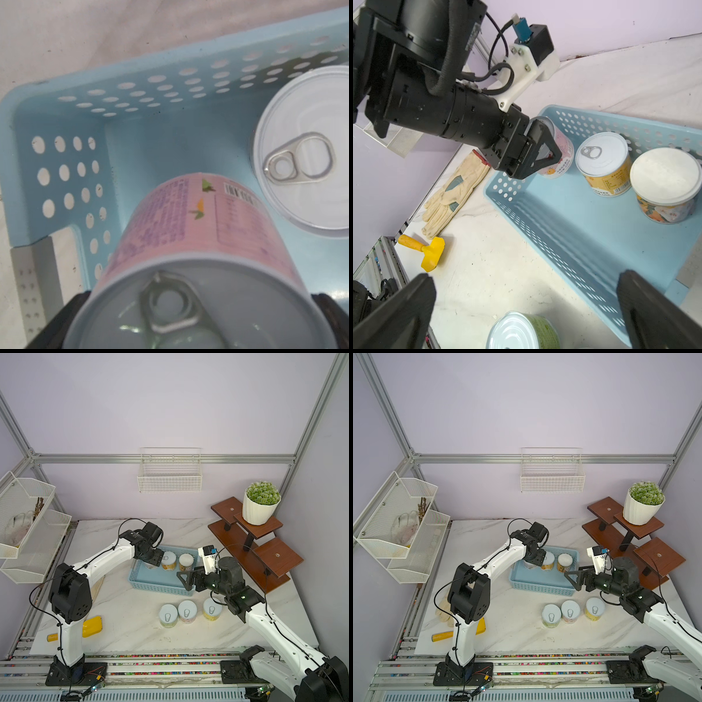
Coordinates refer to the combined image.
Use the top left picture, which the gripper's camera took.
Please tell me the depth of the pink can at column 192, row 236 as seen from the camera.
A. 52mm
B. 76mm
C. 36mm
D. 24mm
B. 76mm
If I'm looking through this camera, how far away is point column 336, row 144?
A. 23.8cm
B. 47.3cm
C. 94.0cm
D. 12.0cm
D. 12.0cm
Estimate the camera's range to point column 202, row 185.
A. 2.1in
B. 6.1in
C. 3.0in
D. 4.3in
D. 4.3in
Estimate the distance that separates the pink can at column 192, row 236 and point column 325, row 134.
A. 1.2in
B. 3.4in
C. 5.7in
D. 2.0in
B. 3.4in
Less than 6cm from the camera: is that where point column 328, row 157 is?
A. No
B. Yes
A. No
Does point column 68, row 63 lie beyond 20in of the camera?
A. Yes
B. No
B. No
